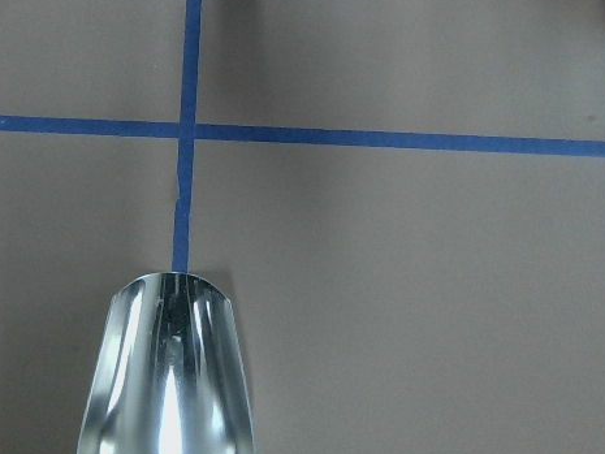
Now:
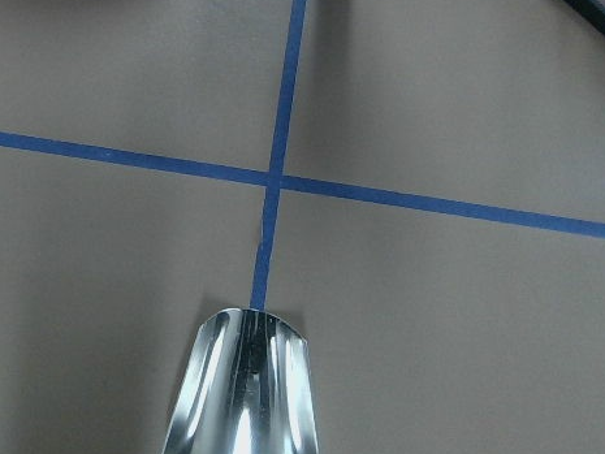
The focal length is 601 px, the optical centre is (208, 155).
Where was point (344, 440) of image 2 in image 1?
[284, 399]
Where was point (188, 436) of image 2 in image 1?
[108, 410]
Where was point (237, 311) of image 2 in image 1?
[155, 276]
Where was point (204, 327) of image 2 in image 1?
[118, 297]
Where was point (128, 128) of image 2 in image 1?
[21, 90]
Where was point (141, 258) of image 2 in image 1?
[49, 230]
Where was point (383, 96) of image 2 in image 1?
[298, 26]
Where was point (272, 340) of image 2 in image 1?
[195, 303]
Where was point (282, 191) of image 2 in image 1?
[197, 142]
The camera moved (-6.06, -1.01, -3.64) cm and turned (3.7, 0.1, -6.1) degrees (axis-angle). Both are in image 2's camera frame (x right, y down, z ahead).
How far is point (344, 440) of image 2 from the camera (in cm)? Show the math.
Match in image 1: (284, 399)
Lens distortion: small
Corrected for the turn = (284, 399) rotated by (-3.7, -0.1, 6.1) degrees = (256, 452)
Parallax in x = 256 − 344 = -88 px
Pixels from centre = 256 − 208 = 48 px
Depth = (focal length × move right − pixels from centre × move ahead) / parallax = (601 × (-6.06) − 48 × (-3.64)) / (-88) = (-3642.06 − (-174.72)) / (-88) = -3467.34 / (-88) = 39.4 cm
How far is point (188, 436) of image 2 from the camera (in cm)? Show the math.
Match in image 1: (108, 410)
Lens distortion: small
Corrected for the turn = (108, 410) rotated by (-3.7, -0.1, 6.1) degrees = (74, 445)
Parallax in x = 74 − 188 = -114 px
Pixels from centre = 74 − 208 = -134 px
Depth = (focal length × move right − pixels from centre × move ahead) / parallax = (601 × (-6.06) − (-134) × (-3.64)) / (-114) = (-3642.06 − 487.76) / (-114) = -4129.82 / (-114) = 36.2 cm
